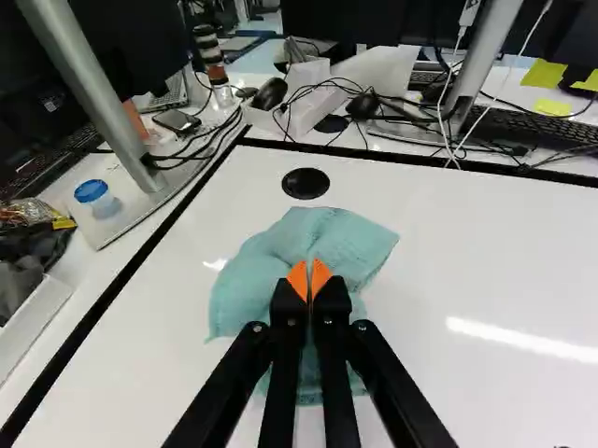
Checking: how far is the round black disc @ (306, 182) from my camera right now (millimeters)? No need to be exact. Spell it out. Four hundred four millimetres
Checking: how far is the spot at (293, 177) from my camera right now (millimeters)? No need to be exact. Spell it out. Four hundred thirteen millimetres
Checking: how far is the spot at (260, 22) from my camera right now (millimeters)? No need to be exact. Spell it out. Five thousand one hundred sixty-nine millimetres
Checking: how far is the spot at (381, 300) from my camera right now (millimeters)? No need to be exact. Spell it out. Two hundred sixty-nine millimetres
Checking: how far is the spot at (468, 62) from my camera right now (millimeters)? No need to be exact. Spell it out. Three hundred sixty-five millimetres
